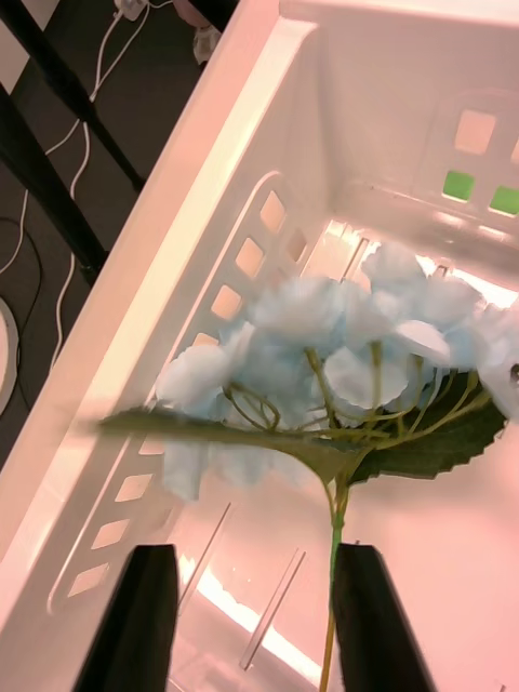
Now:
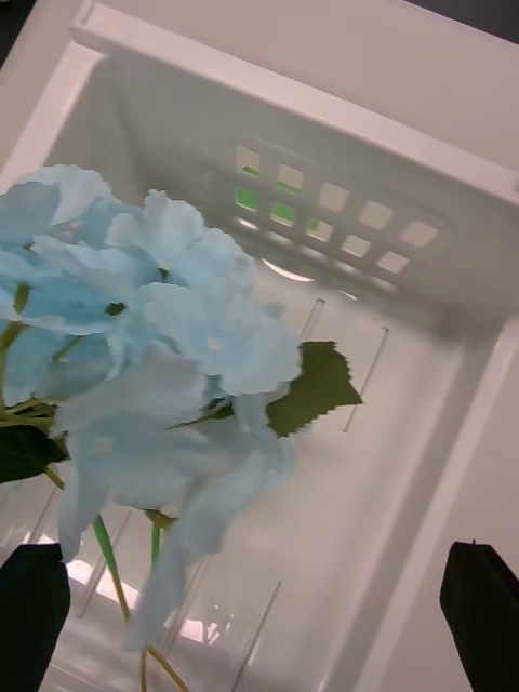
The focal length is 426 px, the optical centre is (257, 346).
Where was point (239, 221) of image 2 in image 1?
[442, 215]
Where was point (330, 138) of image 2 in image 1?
out of view
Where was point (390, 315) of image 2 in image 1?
out of view
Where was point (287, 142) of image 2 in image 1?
out of view
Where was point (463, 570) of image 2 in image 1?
on the gripper
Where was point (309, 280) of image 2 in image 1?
out of view
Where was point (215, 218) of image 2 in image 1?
[410, 216]
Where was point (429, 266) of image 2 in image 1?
out of view
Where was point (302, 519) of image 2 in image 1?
out of view
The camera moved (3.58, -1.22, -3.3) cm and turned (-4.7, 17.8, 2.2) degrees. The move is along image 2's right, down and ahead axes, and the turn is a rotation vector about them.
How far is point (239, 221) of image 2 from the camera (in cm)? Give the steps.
Match in image 1: (442, 215)
Lens distortion: small
With the camera's turn undone = (442, 215) rotated by (4.7, -17.8, -2.2) degrees = (297, 183)
Parallax in x = 297 - 239 = 58 px
Pixels from centre = 297 - 257 = 40 px
Depth = (focal length * move right - pixels from centre * move ahead) / parallax = (426 * 3.58 - 40 * (-3.3)) / 58 = (1525.08 - (-132)) / 58 = 1657.08 / 58 = 28.6 cm
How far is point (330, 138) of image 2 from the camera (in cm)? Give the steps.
Match in image 1: out of view, so can't triangulate
Depth: about 18.8 cm
